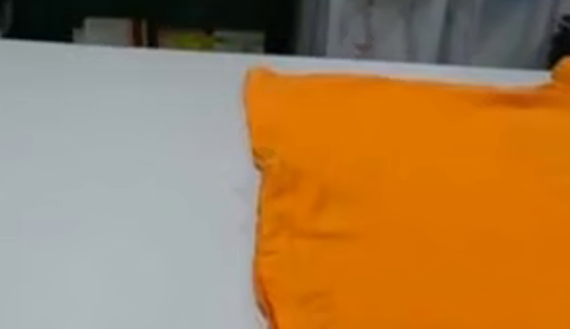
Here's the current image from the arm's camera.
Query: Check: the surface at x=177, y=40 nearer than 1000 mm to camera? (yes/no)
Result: No.
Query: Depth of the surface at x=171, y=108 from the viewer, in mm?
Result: 529 mm.
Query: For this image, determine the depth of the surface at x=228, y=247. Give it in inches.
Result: 13.2 in.
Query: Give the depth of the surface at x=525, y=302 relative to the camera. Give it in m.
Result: 0.302 m.
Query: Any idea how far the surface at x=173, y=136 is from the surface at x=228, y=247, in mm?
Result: 162 mm.
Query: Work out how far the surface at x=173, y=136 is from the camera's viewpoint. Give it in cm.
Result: 47.5 cm.
